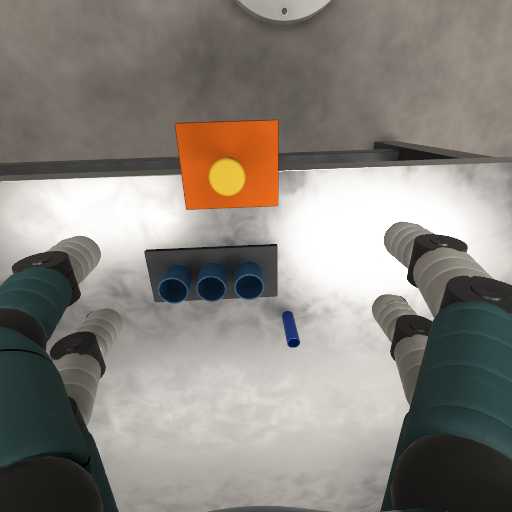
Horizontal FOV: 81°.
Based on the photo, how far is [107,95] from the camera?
1.11m

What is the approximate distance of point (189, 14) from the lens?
101.5cm

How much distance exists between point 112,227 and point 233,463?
660 mm

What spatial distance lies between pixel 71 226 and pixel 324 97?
3.396ft

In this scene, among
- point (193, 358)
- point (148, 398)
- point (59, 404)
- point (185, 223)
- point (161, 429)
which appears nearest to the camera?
point (59, 404)

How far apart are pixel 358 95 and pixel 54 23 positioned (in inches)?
43.43

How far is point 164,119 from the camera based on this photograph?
3.771 ft

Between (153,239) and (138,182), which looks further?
(153,239)

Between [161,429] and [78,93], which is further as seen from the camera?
[78,93]

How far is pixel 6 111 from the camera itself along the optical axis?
1.12 metres

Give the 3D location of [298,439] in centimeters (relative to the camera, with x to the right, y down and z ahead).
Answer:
(10.4, 44.8, 72.3)

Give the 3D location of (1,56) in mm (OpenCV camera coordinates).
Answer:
(-896, -702, 1044)

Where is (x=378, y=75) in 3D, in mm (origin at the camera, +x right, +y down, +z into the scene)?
(461, -679, 1115)

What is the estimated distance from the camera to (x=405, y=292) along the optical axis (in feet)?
1.81

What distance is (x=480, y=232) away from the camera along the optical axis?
50.6 cm

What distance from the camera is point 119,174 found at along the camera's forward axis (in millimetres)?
456

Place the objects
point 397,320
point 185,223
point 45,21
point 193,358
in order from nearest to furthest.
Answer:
1. point 397,320
2. point 185,223
3. point 193,358
4. point 45,21

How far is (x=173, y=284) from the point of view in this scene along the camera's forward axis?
0.51m

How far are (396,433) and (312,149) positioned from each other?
1008 millimetres

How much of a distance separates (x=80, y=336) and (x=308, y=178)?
0.40 metres

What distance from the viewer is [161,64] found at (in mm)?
1073

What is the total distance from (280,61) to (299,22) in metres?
0.13

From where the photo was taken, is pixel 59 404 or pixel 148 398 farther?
pixel 148 398
